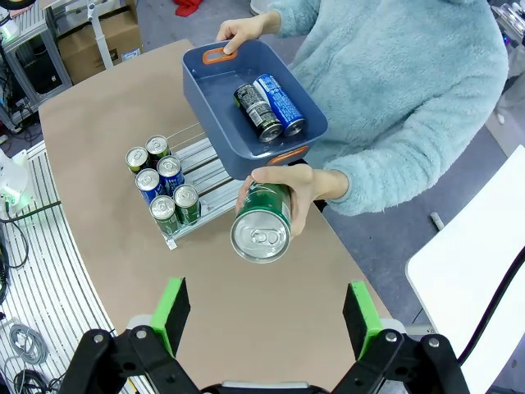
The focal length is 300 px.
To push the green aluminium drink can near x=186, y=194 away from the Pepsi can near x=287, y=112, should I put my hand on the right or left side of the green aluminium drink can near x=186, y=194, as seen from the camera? Right
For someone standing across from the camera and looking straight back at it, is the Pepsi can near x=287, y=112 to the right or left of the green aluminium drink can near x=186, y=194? Left
